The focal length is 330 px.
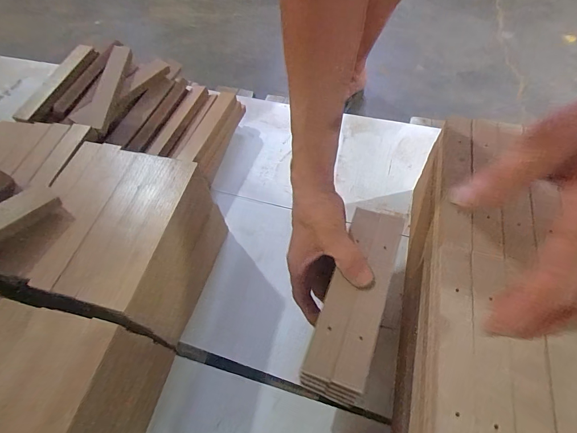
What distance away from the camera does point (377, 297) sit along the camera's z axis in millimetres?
314

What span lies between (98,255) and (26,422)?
0.144m

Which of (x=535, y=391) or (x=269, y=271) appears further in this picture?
(x=269, y=271)

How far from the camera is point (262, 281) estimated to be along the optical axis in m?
0.464

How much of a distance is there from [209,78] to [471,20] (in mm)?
791

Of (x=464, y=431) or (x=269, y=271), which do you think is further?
(x=269, y=271)

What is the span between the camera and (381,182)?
0.553 metres

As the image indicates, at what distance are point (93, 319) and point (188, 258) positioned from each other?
0.128 m

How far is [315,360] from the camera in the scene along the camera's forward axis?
290mm

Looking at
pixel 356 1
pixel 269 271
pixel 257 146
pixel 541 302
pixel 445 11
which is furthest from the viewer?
pixel 445 11

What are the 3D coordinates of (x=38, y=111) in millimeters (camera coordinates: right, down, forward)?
(-387, -163, 507)

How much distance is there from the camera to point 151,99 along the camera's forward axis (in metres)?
0.550

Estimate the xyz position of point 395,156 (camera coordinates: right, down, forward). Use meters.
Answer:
(0.181, -0.103, 0.574)

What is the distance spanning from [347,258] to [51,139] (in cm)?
40.9

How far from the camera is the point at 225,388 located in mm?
394

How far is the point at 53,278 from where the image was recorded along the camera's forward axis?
1.037ft

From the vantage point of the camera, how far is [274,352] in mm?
417

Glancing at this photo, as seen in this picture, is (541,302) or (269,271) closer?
(541,302)

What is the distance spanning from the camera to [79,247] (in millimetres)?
337

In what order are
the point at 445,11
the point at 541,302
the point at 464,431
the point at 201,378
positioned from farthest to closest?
1. the point at 445,11
2. the point at 201,378
3. the point at 464,431
4. the point at 541,302

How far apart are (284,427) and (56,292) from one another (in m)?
0.277

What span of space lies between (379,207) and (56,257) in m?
0.421

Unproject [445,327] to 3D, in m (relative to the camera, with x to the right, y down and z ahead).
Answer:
(0.128, 0.091, 0.276)
